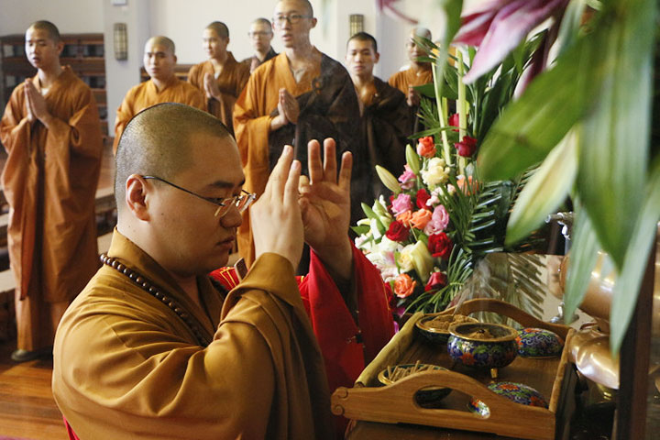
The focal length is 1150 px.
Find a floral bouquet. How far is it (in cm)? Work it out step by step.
Position in the image: (444, 190)
Edge pixels: (405, 311), (532, 38)
Apparent size = √((532 − 405)² + (311 − 38)²) = 301 px
Actual size ≈ 75.6 cm
Depth = focal length × actual size ÷ apparent size = 1150 × 75.6 ÷ 301 = 288.8 cm
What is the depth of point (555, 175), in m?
1.291
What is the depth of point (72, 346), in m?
2.186
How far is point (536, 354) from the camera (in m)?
2.341
